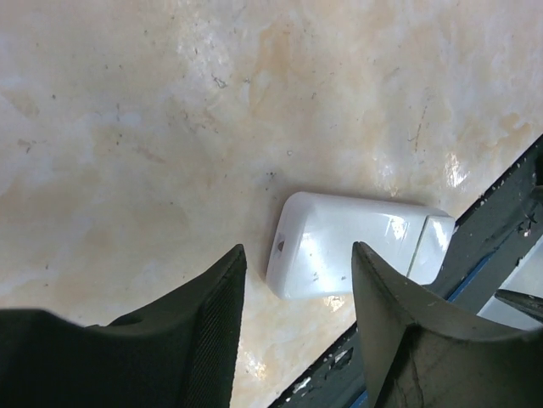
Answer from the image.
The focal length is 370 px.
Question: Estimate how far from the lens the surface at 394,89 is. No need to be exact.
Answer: The depth is 20 cm.

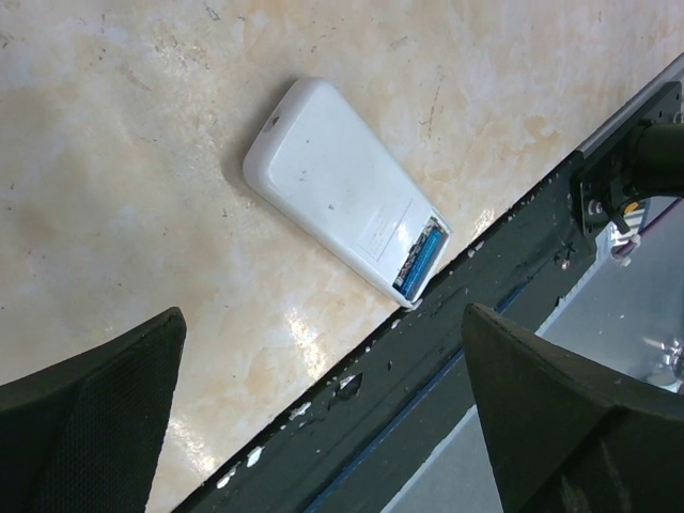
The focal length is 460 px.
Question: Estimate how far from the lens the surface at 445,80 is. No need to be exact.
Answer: The depth is 26 cm.

